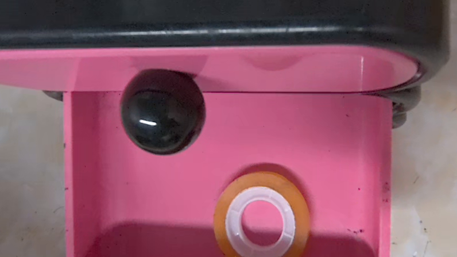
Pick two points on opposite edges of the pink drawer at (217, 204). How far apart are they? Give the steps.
Actual size ≈ 17.5 cm
Edges: (66, 203), (390, 206)
Size in pixels = √((390 - 66)² + (206 - 203)²) = 324 px
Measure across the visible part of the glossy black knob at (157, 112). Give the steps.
Actual size ≈ 3.0 cm
Edges: (120, 112), (204, 112)
Size in pixels = 204 - 120 = 84 px
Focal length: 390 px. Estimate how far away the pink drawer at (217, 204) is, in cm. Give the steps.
Distance = focal length × actual size / size in pixels = 390 × 17.5 / 324 = 21.1 cm
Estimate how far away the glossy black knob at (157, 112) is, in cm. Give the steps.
Distance = focal length × actual size / size in pixels = 390 × 3.0 / 84 = 13.9 cm
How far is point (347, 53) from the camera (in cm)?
11.5
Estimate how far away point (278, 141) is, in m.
0.220
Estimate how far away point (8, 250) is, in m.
0.338
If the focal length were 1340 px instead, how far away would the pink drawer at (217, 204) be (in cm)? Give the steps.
Distance = focal length × actual size / size in pixels = 1340 × 17.5 / 324 = 72.4 cm
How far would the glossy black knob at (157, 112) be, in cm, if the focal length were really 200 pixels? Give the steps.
Distance = focal length × actual size / size in pixels = 200 × 3.0 / 84 = 7.1 cm
